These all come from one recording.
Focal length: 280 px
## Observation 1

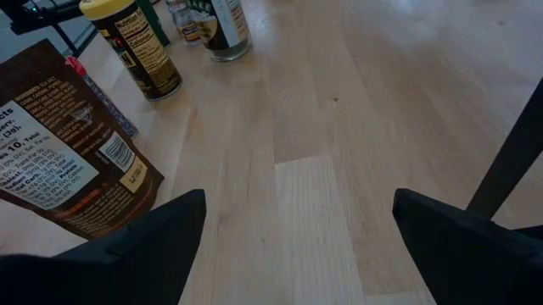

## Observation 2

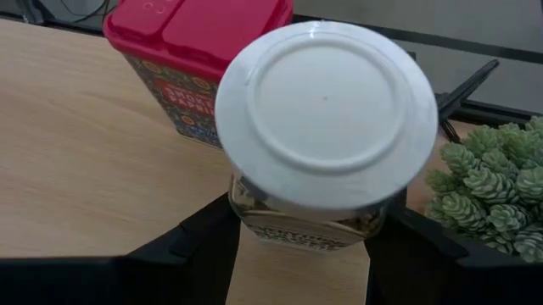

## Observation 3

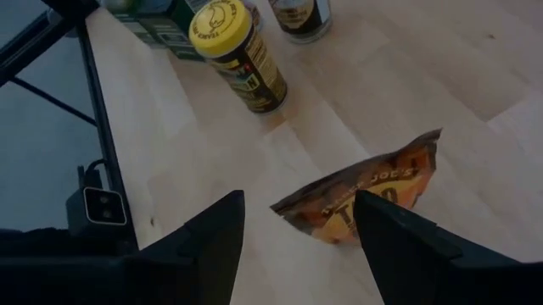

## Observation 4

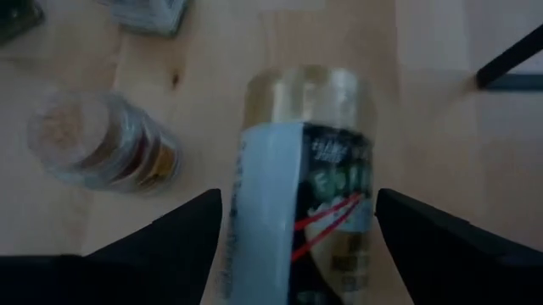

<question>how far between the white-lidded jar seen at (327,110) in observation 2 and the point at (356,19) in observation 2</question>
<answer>Close to 1.63m.</answer>
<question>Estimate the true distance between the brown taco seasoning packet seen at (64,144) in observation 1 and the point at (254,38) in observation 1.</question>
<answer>approx 0.27m</answer>
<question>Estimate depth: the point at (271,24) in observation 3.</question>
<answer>The point at (271,24) in observation 3 sits about 0.34m away.</answer>
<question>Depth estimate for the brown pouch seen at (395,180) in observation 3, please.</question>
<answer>That's 0.14m.</answer>
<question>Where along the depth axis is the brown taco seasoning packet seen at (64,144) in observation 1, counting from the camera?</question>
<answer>Around 0.16m.</answer>
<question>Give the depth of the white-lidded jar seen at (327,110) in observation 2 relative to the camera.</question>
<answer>Estimated at 0.06m.</answer>
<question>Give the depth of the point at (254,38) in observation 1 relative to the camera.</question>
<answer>Close to 0.36m.</answer>
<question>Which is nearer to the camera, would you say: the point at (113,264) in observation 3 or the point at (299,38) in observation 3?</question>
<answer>Should be the point at (113,264) in observation 3.</answer>
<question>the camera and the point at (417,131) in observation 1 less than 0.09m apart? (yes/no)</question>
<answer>No</answer>
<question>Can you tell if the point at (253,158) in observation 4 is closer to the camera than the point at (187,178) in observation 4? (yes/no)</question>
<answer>Yes</answer>
